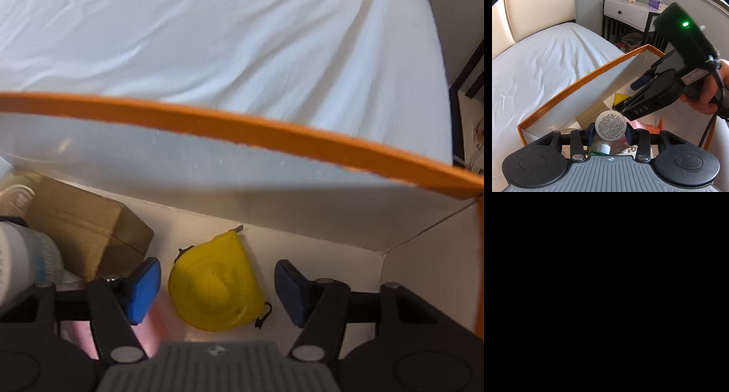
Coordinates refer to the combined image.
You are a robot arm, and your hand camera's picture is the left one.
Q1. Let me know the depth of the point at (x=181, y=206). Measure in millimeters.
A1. 193 millimeters.

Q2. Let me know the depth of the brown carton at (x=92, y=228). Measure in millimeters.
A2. 135 millimeters.

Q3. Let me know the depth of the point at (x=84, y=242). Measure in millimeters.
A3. 133 millimeters.

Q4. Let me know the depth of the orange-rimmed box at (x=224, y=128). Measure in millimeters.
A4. 97 millimeters.

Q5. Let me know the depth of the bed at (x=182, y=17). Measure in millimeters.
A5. 285 millimeters.

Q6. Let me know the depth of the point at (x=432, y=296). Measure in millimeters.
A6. 116 millimeters.

